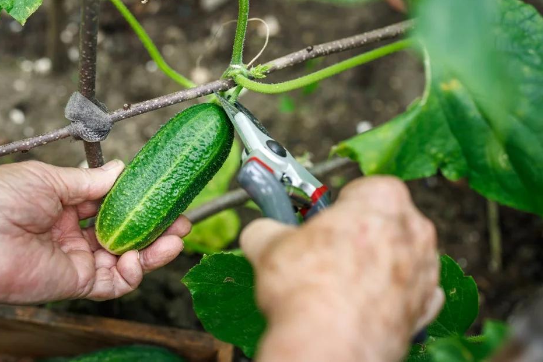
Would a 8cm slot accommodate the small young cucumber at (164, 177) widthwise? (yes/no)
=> yes
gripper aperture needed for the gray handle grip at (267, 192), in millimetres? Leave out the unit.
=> 19
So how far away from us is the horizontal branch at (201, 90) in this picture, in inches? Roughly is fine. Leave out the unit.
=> 22
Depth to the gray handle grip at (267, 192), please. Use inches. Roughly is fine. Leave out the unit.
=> 20
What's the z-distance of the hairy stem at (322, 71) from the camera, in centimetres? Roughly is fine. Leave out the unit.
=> 59
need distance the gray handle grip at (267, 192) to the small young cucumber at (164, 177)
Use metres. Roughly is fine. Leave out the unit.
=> 0.09
